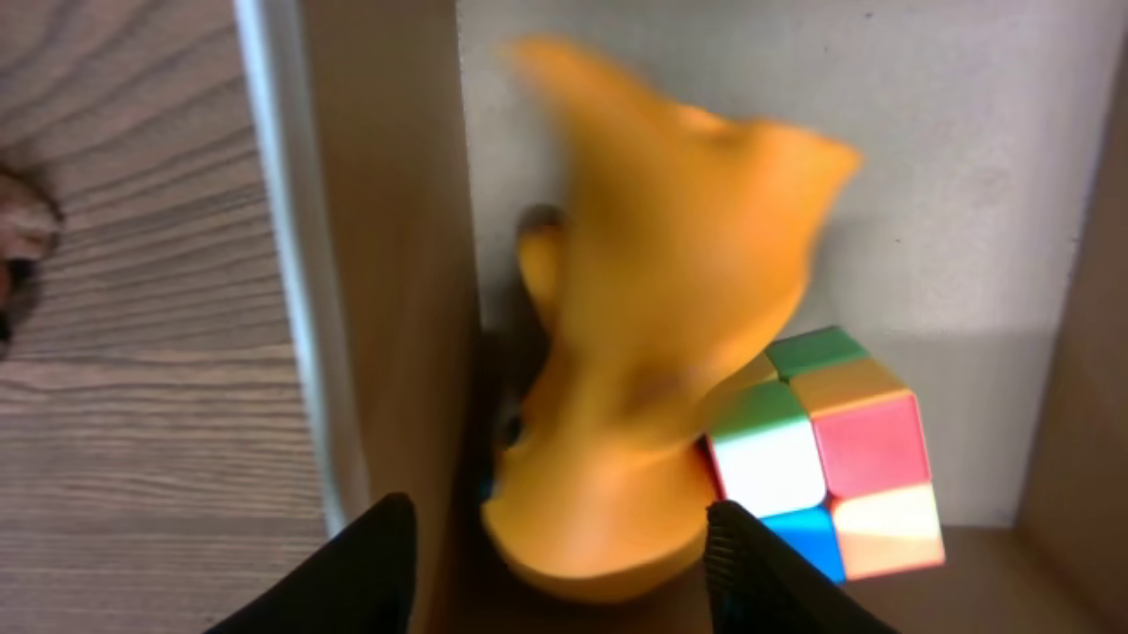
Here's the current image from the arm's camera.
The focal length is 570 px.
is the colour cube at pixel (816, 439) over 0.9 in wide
yes
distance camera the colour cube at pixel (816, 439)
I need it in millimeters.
approx. 138 mm
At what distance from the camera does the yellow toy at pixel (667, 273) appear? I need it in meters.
approx. 0.118 m
